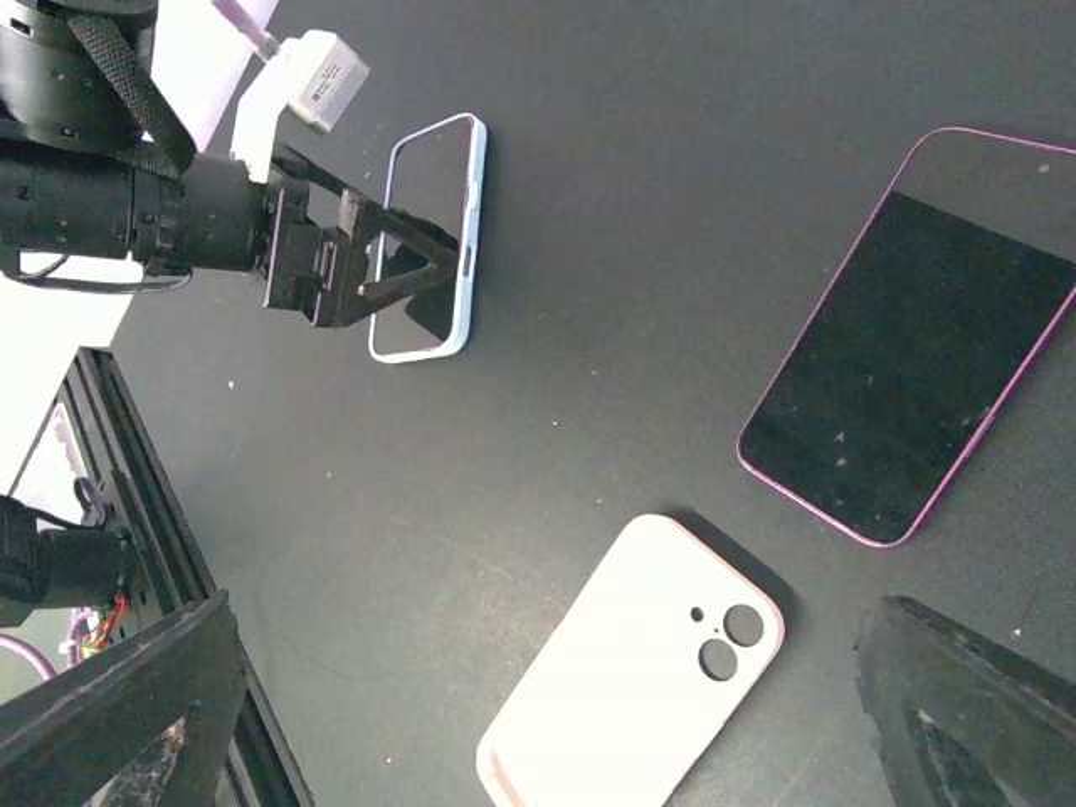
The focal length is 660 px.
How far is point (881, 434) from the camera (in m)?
0.238
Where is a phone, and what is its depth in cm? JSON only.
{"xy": [954, 284], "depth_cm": 23.4}
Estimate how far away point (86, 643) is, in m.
0.549
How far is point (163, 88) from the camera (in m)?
0.618
